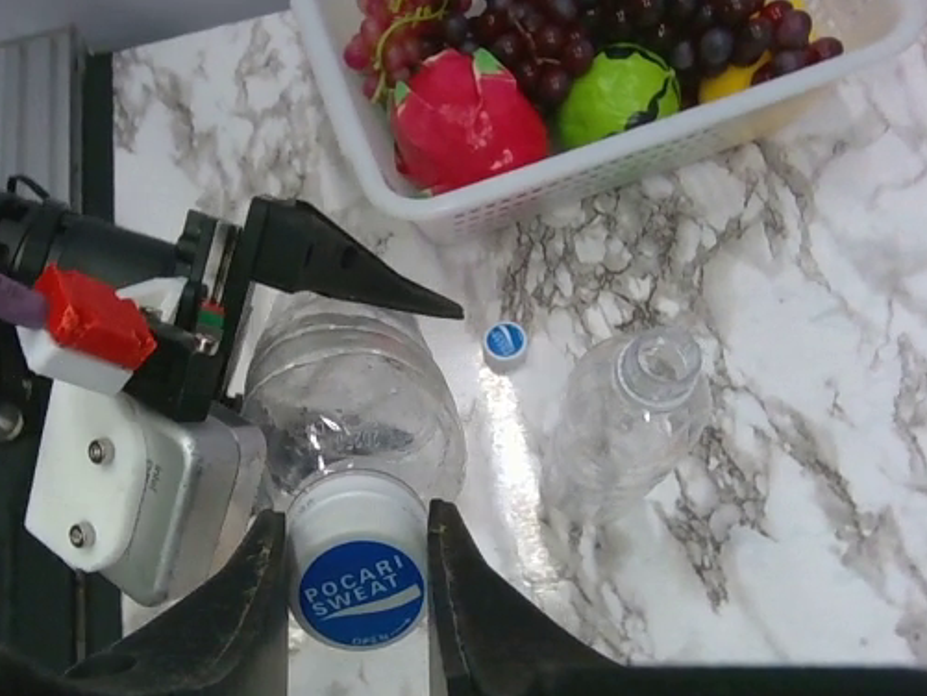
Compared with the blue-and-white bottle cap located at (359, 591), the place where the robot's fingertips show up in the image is higher.
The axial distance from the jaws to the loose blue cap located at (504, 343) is 27.6 cm.
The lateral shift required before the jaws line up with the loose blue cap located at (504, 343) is 8.1 cm to the right.
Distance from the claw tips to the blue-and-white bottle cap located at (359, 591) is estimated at 2.0 cm.
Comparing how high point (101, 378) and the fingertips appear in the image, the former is higher.
